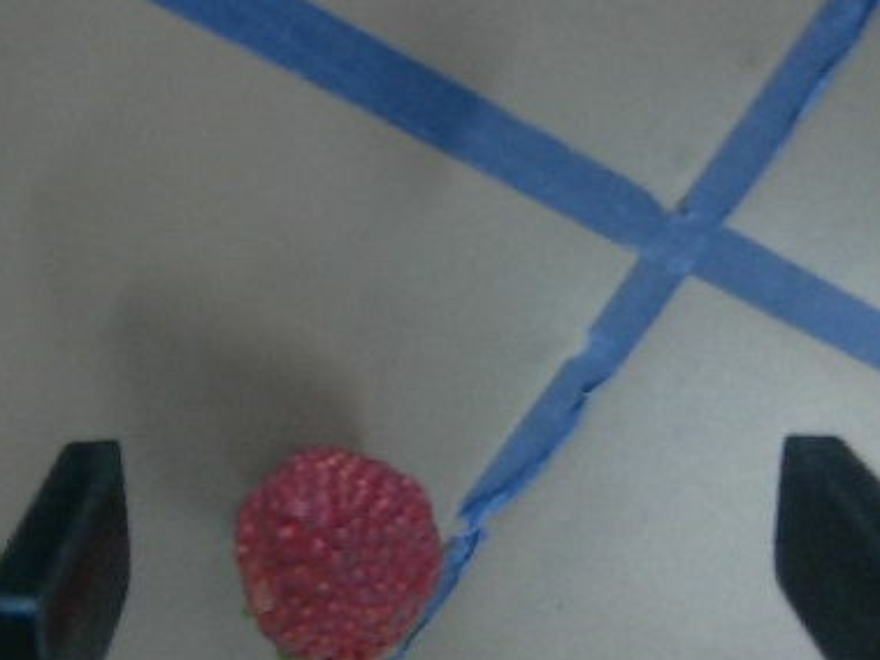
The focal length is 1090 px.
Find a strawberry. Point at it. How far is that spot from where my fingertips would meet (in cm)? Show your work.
Where the fingertips would meet: at (448, 464), depth ≈ 15.9 cm
Strawberry: at (340, 556), depth ≈ 15.1 cm
Ahead = object depth - fingertip depth = 15.1 - 15.9 = -0.8 cm
Right of the fingertips ≈ -1.6 cm
Down from the fingertips ≈ 1.1 cm
Straight-line distance = √(ahead² + right² + down²) = √((-0.8)² + (-1.6)² + 1.1²) = 2.1 cm
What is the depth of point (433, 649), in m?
0.203
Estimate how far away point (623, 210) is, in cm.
17.0
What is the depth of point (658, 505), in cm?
20.0
